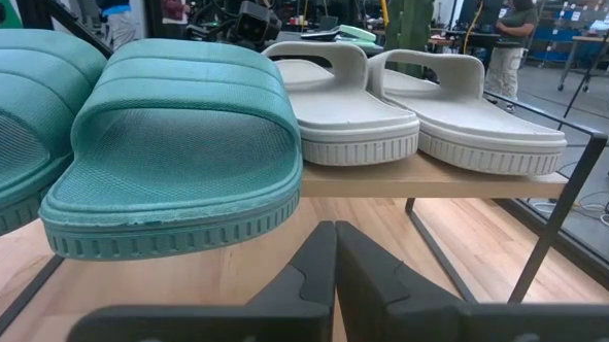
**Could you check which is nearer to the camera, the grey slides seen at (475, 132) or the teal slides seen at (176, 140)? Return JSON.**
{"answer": "teal slides"}

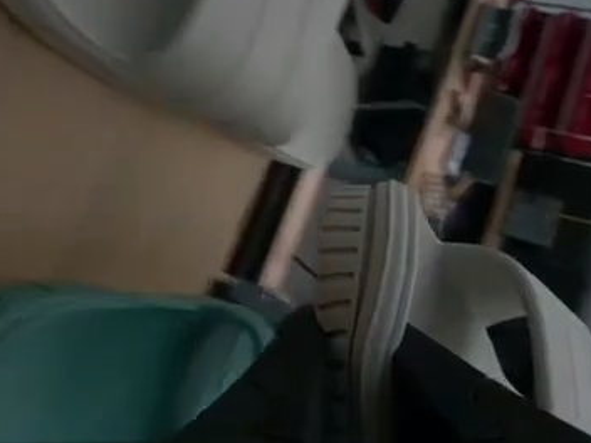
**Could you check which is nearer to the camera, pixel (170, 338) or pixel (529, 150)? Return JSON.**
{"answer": "pixel (170, 338)"}

